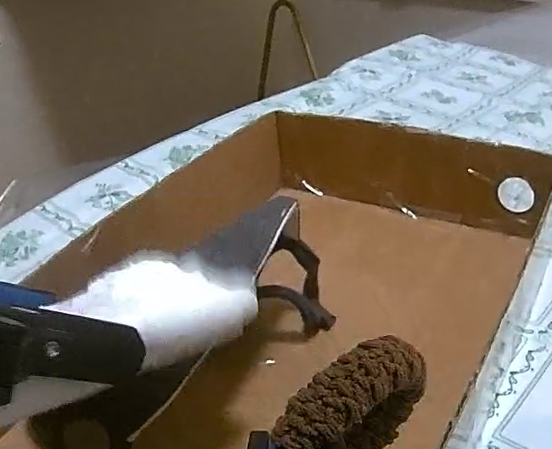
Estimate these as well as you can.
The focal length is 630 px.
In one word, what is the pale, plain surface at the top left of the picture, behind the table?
Wall
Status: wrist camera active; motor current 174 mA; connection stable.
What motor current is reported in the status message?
The reported motor current is 174 mA.
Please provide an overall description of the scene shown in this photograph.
An open, shallow cardboard box rests on a surface covered with a patterned cloth. Inside or above it are a brown braided loop, a dark item with strap-like loops, and a fluffy white mass near the dark gripper at the left. A plain wall forms the background.
need distance the point at <162, 305> to the surface at <124, 307>
In millimeters, please.
14
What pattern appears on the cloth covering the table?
The cloth bears a green leafy or floral motif on a pale background.
How far off is the point at <162, 305> from whoever took this picture? In millimeters, please.
216
